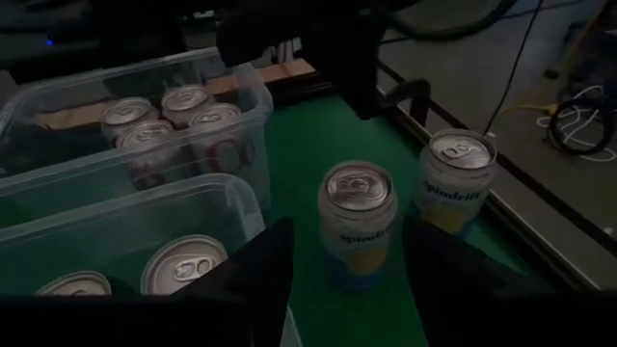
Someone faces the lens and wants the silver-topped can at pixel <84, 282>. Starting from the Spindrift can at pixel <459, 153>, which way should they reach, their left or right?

right

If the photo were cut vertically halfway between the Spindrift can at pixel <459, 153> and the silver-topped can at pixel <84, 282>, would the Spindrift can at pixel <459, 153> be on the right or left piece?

right

